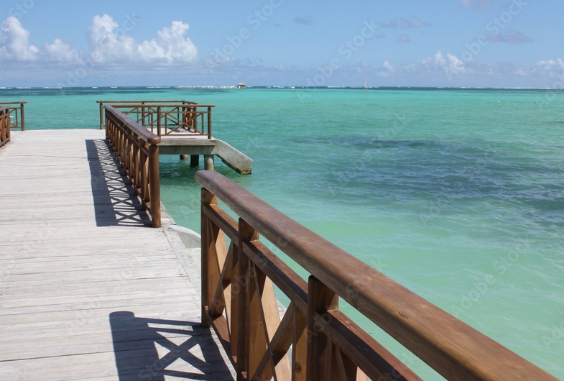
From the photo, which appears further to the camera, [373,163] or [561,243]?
[373,163]

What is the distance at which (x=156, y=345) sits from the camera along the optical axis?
3261mm

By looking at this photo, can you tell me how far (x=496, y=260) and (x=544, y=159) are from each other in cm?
1509

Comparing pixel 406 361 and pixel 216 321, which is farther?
pixel 406 361

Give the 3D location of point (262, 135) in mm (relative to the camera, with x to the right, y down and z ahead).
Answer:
(-1062, -3017, 32521)

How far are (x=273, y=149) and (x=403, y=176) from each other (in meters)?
8.69

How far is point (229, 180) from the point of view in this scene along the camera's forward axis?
9.83ft

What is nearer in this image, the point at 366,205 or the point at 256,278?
the point at 256,278

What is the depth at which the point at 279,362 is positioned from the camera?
2.29 m

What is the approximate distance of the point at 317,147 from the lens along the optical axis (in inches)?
1037

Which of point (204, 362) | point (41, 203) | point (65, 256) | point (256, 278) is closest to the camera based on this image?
point (256, 278)

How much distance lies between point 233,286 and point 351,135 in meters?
30.4

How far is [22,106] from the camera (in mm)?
18880

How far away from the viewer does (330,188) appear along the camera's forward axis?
15.5 m

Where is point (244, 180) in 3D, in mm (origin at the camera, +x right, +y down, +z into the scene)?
(-1049, -294, 16697)

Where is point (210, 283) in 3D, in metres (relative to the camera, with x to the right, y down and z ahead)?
(-0.40, 0.52, 3.37)

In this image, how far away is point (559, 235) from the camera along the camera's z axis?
1062 cm

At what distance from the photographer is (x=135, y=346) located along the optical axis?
128 inches

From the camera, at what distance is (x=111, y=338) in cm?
335

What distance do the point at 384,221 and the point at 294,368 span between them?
9.90 m

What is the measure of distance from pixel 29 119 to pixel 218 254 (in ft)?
146

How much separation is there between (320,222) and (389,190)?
4.28 m

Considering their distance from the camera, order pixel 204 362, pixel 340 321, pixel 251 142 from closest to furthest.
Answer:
pixel 340 321
pixel 204 362
pixel 251 142
